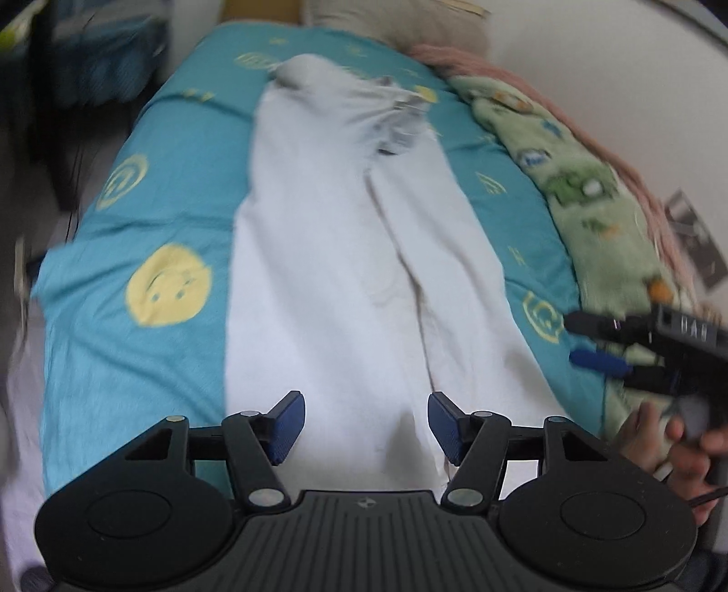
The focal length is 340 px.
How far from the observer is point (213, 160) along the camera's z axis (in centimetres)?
30.1

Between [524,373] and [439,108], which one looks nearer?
[524,373]

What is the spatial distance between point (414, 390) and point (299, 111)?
36.9cm

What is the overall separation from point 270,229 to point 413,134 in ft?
0.969

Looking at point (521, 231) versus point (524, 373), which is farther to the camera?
point (521, 231)

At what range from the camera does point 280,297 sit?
0.770ft

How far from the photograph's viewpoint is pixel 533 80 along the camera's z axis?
3.073 feet

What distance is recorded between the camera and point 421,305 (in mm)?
277

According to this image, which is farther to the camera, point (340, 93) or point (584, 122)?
point (584, 122)

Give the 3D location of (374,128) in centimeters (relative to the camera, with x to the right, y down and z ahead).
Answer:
(0.9, -24.6, 39.2)

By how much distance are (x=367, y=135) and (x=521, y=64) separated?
116.4 centimetres

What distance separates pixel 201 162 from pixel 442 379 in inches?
12.37

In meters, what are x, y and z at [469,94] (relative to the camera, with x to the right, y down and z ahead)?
(0.257, -0.564, 0.693)

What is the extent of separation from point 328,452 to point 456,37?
122.0cm

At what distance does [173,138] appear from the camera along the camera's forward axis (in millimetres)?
307

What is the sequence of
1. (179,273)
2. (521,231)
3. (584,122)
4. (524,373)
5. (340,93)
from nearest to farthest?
1. (179,273)
2. (524,373)
3. (340,93)
4. (521,231)
5. (584,122)

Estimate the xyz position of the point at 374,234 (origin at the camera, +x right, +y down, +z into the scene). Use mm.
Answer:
(6, -76, 304)

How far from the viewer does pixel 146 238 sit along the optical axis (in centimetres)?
22.8

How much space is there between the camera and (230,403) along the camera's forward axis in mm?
195

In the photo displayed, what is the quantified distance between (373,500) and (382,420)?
0.159 m

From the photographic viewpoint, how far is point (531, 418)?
0.264 metres

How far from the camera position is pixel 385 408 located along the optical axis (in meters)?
0.219

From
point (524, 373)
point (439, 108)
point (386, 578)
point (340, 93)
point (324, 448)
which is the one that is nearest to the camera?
point (386, 578)
